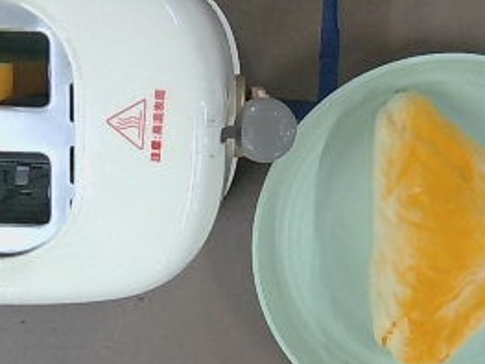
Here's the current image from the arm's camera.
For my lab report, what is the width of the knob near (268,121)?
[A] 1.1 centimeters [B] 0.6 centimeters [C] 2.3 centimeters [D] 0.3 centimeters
C
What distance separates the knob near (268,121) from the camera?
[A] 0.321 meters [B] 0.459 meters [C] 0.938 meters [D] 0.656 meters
A
